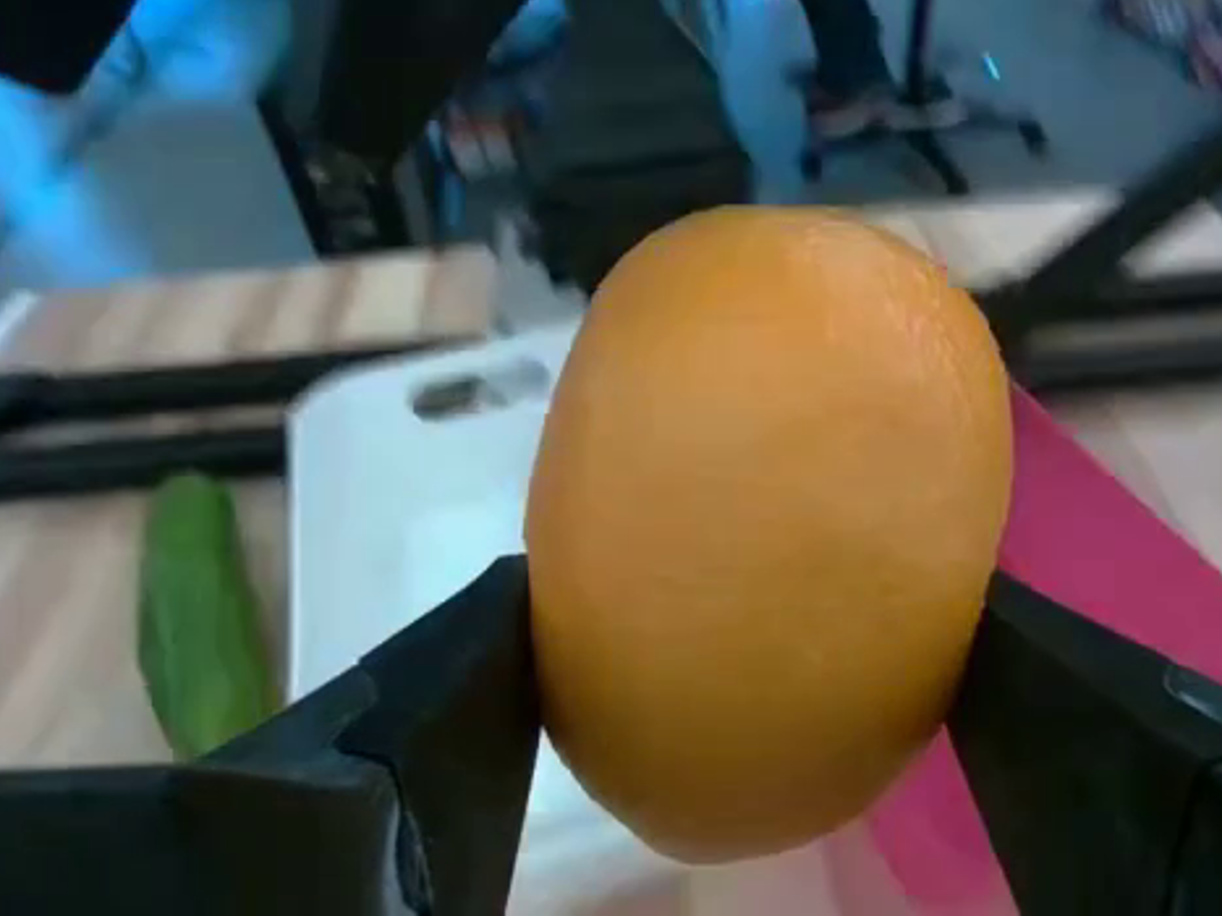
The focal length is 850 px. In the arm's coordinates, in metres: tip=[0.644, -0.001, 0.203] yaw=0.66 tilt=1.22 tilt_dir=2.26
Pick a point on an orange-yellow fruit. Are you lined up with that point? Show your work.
Orange-yellow fruit: at (768, 506)
Going straight down, the gripper lands at: (740, 602)
Error right in the picture: about 0.003 m
Error up in the picture: about -0.015 m (measured parallel to the ground, though from here the point appears above the landing spot)
Picture right, in the arm's axes = (cos(yaw), sin(yaw)) = (cos(0.66), sin(0.66)) = (0.790, 0.613)
Picture up, in the arm's axes = (-sin(yaw), cos(yaw)) = (-0.613, 0.790)
Move = error right * picture right + error up * picture up = 0.003 * (0.790, 0.613) + (-0.015) * (-0.613, 0.790) = (0.012, -0.010) m
New position = tip + move = (0.644, -0.001) + (0.012, -0.010) = (0.656, -0.011) m
Length of the move = sqrt(0.012^2 + (-0.010)^2) = 0.016 m
Lined up (within 0.02 m)? 0.016 < 0.02, so yes
